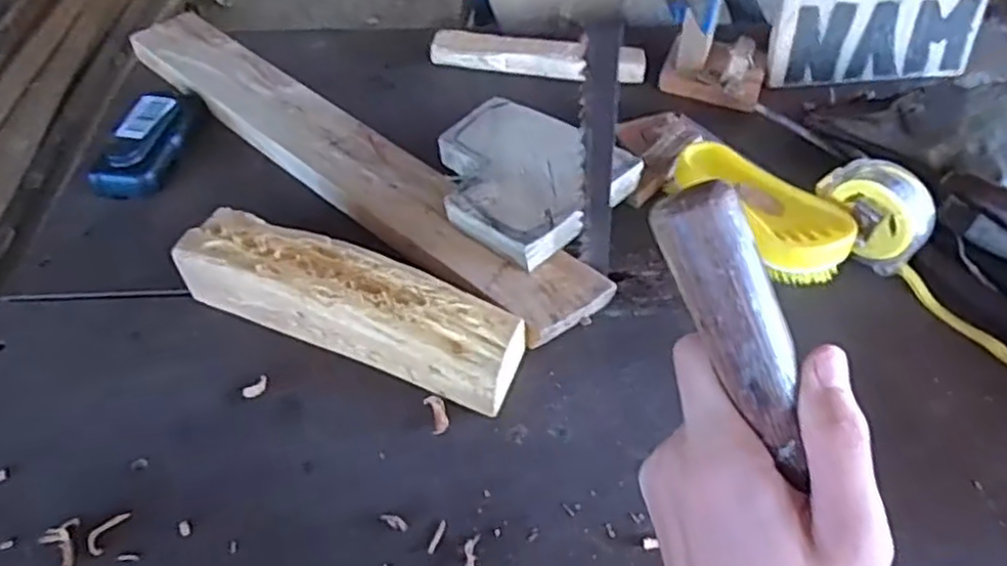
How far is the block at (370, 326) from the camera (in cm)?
41.9
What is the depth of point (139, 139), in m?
0.518
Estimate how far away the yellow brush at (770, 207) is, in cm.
47.5
